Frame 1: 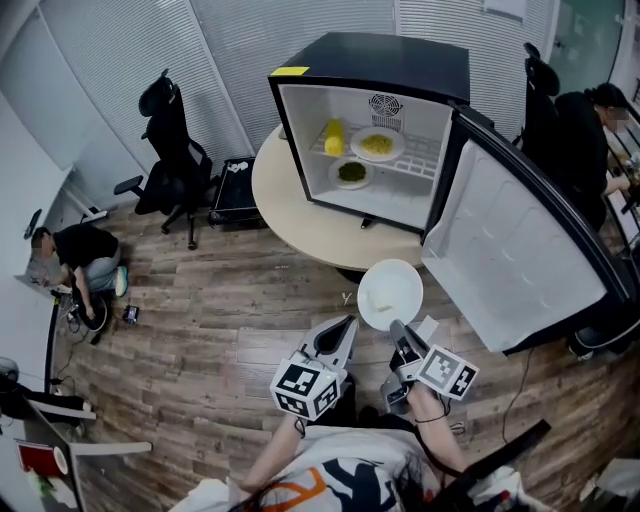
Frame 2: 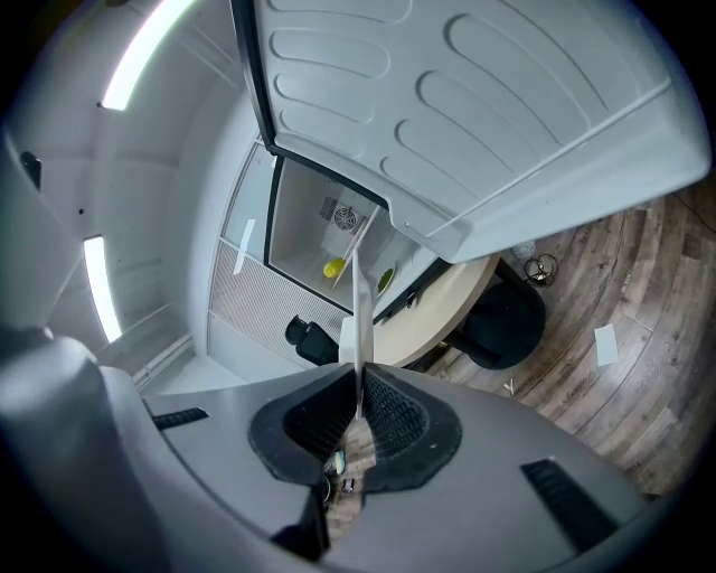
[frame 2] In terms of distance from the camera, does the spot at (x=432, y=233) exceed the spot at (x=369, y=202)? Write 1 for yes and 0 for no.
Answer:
0
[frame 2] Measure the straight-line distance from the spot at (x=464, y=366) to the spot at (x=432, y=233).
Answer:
42.3 inches
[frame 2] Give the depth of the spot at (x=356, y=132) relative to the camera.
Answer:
7.0 inches
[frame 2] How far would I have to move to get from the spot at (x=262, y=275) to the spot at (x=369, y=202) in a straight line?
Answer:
64.1 inches
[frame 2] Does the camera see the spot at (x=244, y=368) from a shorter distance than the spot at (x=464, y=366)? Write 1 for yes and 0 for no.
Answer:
0
